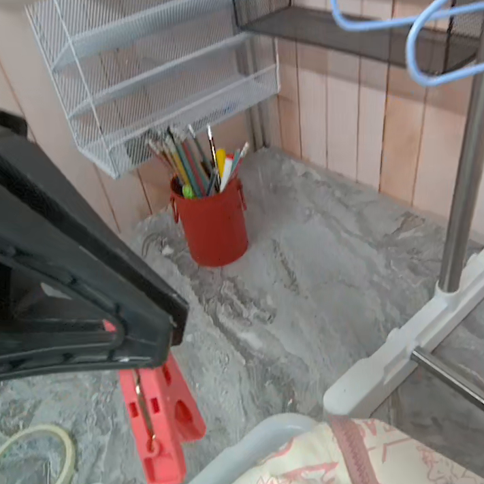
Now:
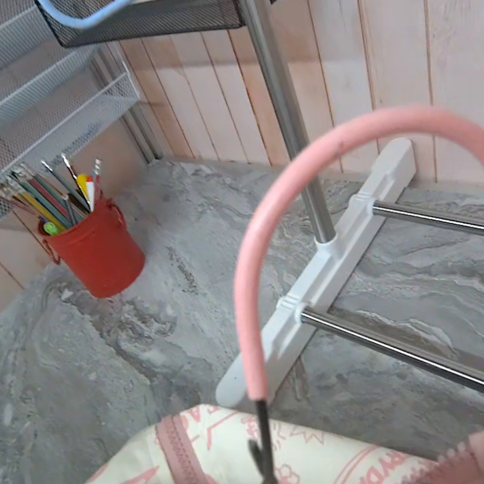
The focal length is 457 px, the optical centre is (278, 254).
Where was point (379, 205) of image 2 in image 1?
out of view
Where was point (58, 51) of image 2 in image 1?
[223, 27]
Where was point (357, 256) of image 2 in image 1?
[466, 312]
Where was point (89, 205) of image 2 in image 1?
[220, 180]
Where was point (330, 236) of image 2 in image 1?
[454, 288]
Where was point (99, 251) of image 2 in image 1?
[217, 224]
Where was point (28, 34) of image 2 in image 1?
[209, 5]
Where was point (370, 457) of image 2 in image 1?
out of view
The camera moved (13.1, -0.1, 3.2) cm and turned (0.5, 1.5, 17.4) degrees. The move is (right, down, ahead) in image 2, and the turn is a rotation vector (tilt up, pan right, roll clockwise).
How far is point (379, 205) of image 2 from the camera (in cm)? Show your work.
Same point in image 1: out of view, so can't triangulate
Estimated depth: about 53.3 cm
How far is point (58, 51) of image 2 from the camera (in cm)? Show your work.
Same point in image 1: (223, 27)
Lens distortion: small, but non-square pixels can throw off triangulation
Estimated depth: about 67.6 cm
